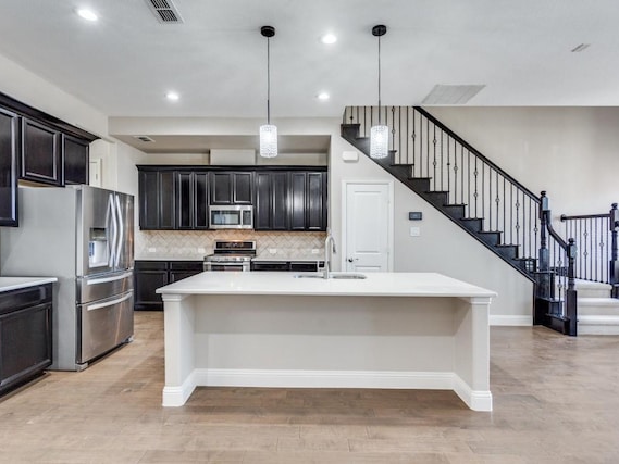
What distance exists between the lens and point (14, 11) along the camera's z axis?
2749mm

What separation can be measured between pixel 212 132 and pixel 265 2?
117 inches

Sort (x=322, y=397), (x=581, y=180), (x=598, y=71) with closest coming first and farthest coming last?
(x=322, y=397) → (x=598, y=71) → (x=581, y=180)

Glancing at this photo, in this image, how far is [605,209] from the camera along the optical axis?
5984 mm

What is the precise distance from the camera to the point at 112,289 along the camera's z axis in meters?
3.91

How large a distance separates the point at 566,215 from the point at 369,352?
4.86 metres

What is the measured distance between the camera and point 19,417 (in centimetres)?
259

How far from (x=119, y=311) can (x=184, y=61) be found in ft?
8.84

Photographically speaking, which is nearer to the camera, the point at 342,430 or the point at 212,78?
the point at 342,430

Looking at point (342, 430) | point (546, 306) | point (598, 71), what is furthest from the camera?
point (546, 306)

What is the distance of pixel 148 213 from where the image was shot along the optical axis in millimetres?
6188

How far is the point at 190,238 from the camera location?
6.50 meters

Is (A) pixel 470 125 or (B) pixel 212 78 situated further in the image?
(A) pixel 470 125

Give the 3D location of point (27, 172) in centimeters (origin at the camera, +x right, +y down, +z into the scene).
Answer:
(-272, -58, 359)

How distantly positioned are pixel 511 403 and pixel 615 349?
7.35 ft

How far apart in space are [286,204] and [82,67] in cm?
326

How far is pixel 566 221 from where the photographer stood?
234 inches

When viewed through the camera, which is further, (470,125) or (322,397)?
(470,125)

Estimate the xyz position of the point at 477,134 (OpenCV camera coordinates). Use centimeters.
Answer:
(279, -163, 613)

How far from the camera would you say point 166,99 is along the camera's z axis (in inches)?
181

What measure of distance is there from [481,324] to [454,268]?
270 centimetres

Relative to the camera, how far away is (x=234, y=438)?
2314 millimetres

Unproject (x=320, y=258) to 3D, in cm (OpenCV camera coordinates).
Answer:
(19, 45, 631)
